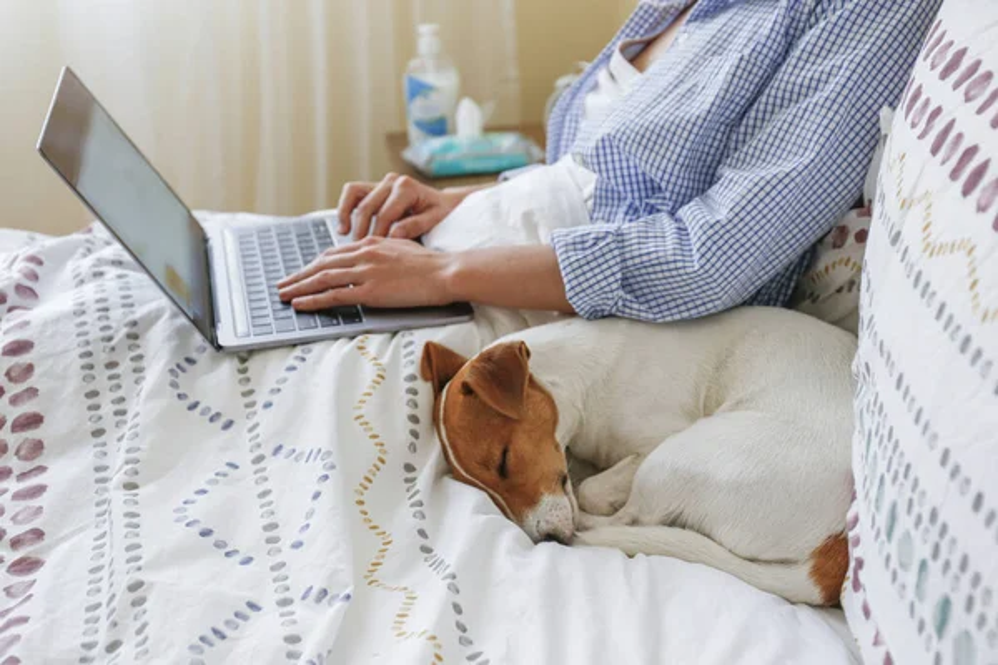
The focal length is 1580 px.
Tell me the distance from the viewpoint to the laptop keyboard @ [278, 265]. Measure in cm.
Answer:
145.0 centimetres
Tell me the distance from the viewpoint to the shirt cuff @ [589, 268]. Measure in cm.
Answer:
132.4 centimetres
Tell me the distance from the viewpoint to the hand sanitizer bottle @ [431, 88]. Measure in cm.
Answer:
200.3 centimetres
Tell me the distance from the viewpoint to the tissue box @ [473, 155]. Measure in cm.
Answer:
193.5 centimetres
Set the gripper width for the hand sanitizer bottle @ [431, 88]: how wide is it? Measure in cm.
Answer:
6.6 centimetres
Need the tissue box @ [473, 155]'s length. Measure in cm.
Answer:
16.8 centimetres
